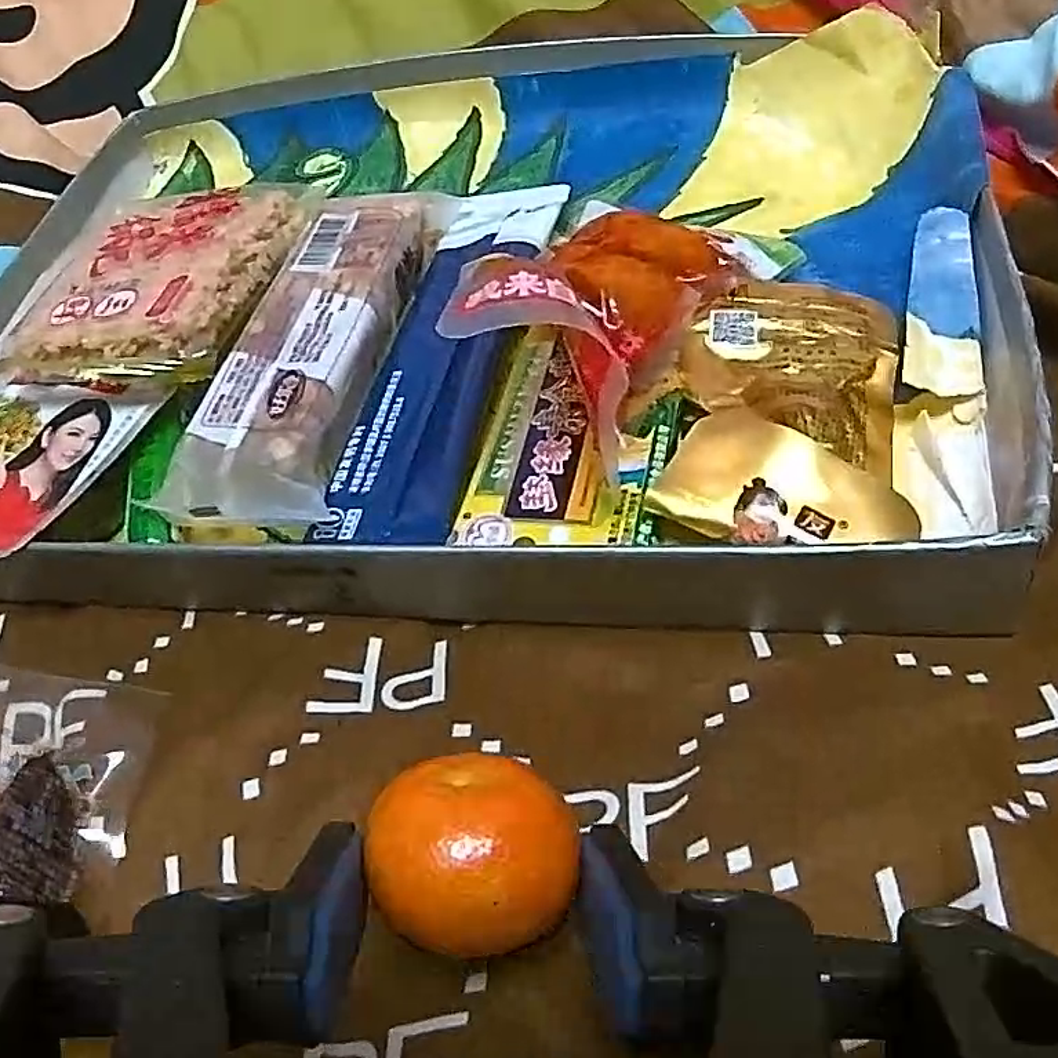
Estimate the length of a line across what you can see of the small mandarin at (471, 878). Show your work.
Physical span ≈ 2.9 cm
Edges: (471, 752), (471, 960)
Span in pixels = 960 − 752 = 208 px
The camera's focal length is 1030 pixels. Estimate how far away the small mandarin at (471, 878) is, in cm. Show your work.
Distance from the camera = focal length × physical span ÷ span in pixels = 1030 × 2.9 ÷ 208 = 14.4 cm
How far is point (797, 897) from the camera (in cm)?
16.3
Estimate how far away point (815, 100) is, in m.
0.343
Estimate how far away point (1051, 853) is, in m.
0.151
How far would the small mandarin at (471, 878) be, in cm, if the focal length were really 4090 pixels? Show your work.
Distance from the camera = focal length × physical span ÷ span in pixels = 4090 × 2.9 ÷ 208 = 57.0 cm
